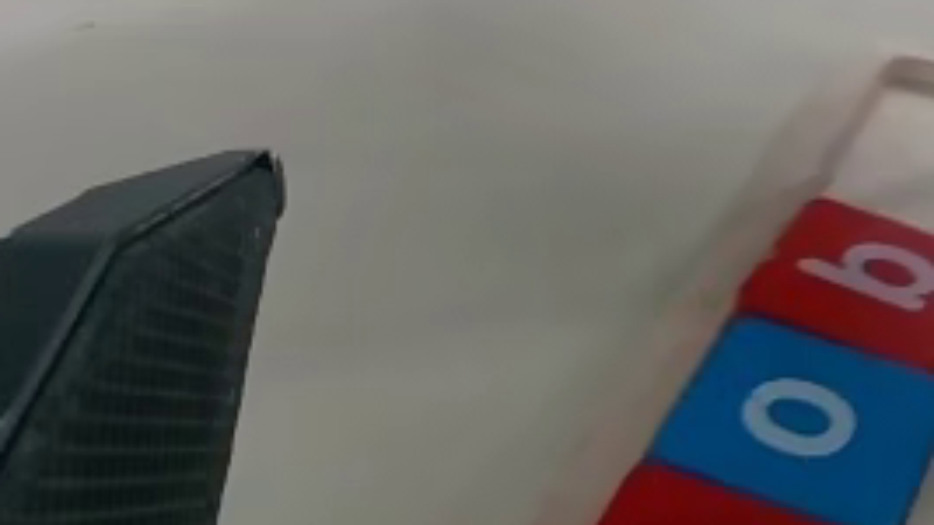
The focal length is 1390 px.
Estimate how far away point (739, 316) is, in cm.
20.4
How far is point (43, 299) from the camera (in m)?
0.070
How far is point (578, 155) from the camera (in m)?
0.268
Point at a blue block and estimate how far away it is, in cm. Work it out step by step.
Position in the image: (799, 421)
Edges: (696, 374), (923, 476)
Span in pixels = √((923 − 696)² + (476 − 374)²) = 249 px
Actual span ≈ 3.4 cm
Distance = focal length × actual span / span in pixels = 1390 × 3.4 / 249 = 19.0 cm
